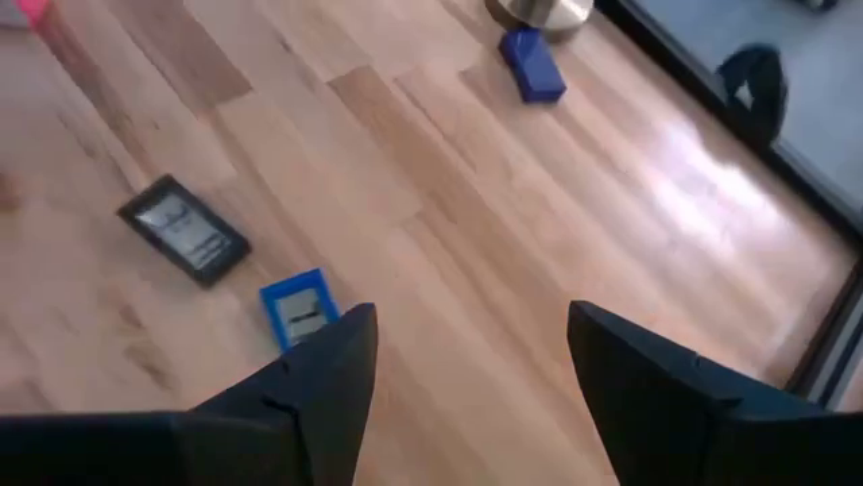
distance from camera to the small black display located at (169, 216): 24.3cm.
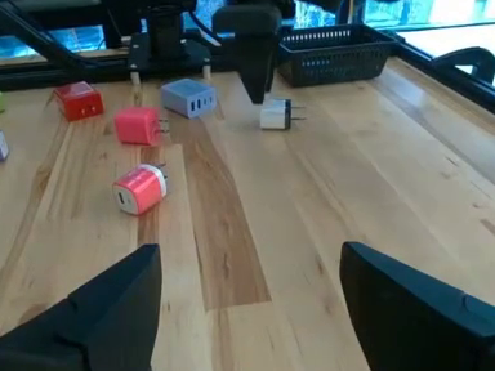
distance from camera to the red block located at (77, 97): 51.2cm.
